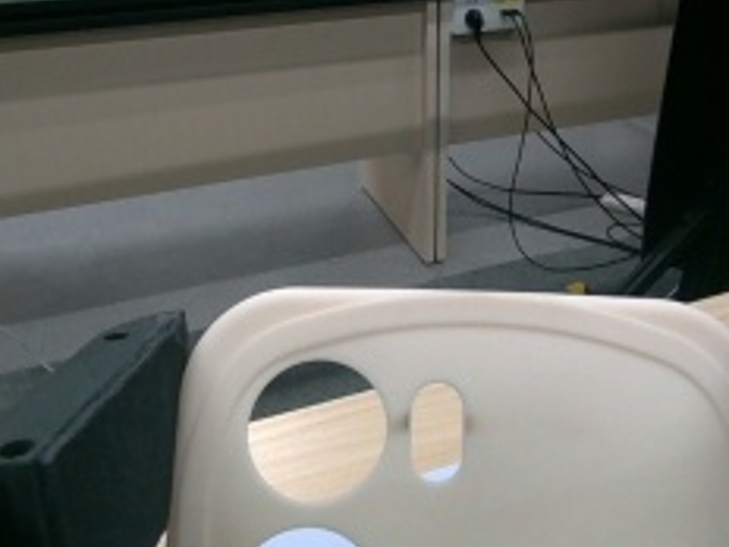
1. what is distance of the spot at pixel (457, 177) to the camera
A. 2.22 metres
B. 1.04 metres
A. 2.22 metres
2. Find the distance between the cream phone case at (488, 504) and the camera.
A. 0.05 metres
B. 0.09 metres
B. 0.09 metres
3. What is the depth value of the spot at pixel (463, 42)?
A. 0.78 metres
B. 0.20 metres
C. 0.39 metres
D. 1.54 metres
D. 1.54 metres
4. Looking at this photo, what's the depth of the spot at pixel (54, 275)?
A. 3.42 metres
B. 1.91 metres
B. 1.91 metres
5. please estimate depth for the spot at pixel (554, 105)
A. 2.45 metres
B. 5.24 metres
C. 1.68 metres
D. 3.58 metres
C. 1.68 metres
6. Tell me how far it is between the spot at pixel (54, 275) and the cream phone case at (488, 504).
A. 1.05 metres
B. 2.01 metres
B. 2.01 metres
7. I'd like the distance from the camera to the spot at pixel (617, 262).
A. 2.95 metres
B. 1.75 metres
B. 1.75 metres
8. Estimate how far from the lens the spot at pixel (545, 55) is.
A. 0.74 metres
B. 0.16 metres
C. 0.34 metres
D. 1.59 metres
D. 1.59 metres
